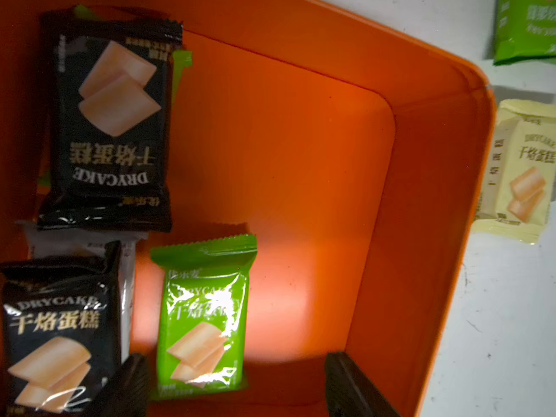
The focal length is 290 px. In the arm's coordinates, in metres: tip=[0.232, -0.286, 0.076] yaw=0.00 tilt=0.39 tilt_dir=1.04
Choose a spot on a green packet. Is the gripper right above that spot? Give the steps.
Green packet: at (202, 328)
Going straight down, the gripper lands at: (219, 295)
Gap right in the image ≈ -0.009 m
Gap up in the image ≈ -0.016 m
Image right, in the arm's axes = (cos(yaw), sin(yaw)) = (cos(0.00), sin(0.00)) = (1.000, 0.000)
Image up, in the arm's axes = (-sin(yaw), cos(yaw)) = (0.000, 1.000)
Move = gap right × image right + gap up × image up = -0.009 × (1.000, 0.000) + (-0.016) × (0.000, 1.000) = (-0.009, -0.016) m
New position = tip + move = (0.232, -0.286) + (-0.009, -0.016) = (0.223, -0.302) m
Distance to move = √((-0.009)² + (-0.016)²) = 0.018 m
Lined up (within 0.02 m)? 0.018 < 0.02, so yes
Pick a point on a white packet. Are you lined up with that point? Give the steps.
White packet: at (71, 241)
Going straight down, the gripper lands at: (219, 295)
Gap right in the image ≈ -0.065 m
Gap up in the image ≈ 0.029 m
Image right, in the arm's axes = (cos(yaw), sin(yaw)) = (cos(0.00), sin(0.00)) = (1.000, 0.000)
Image up, in the arm's axes = (-sin(yaw), cos(yaw)) = (0.000, 1.000)
Move = gap right × image right + gap up × image up = -0.065 × (1.000, 0.000) + 0.029 × (0.000, 1.000) = (-0.065, 0.029) m
New position = tip + move = (0.232, -0.286) + (-0.065, 0.029) = (0.167, -0.257) m
Distance to move = √((-0.065)² + 0.029²) = 0.071 m
Lined up (within 0.02 m)? 0.071 ≥ 0.02, so no
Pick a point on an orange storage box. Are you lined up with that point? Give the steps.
Orange storage box: at (330, 131)
Going straight down, the gripper lands at: (219, 295)
Gap right in the image ≈ 0.067 m
Gap up in the image ≈ 0.077 m
Image right, in the arm's axes = (cos(yaw), sin(yaw)) = (cos(0.00), sin(0.00)) = (1.000, 0.000)
Image up, in the arm's axes = (-sin(yaw), cos(yaw)) = (0.000, 1.000)
Move = gap right × image right + gap up × image up = 0.067 × (1.000, 0.000) + 0.077 × (0.000, 1.000) = (0.067, 0.077) m
New position = tip + move = (0.232, -0.286) + (0.067, 0.077) = (0.299, -0.209) m
Distance to move = √(0.067² + 0.077²) = 0.102 m
Lined up (within 0.02 m)? 0.102 ≥ 0.02, so no
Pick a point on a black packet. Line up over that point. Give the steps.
Black packet: at (108, 145)
Going straight down, the gripper lands at: (219, 295)
Gap right in the image ≈ -0.044 m
Gap up in the image ≈ 0.068 m
Image right, in the arm's axes = (cos(yaw), sin(yaw)) = (cos(0.00), sin(0.00)) = (1.000, 0.000)
Image up, in the arm's axes = (-sin(yaw), cos(yaw)) = (0.000, 1.000)
Move = gap right × image right + gap up × image up = -0.044 × (1.000, 0.000) + 0.068 × (0.000, 1.000) = (-0.044, 0.068) m
New position = tip + move = (0.232, -0.286) + (-0.044, 0.068) = (0.188, -0.218) m
Distance to move = √((-0.044)² + 0.068²) = 0.081 m
Already lined up (within 0.02 m)? 0.081 ≥ 0.02, so no
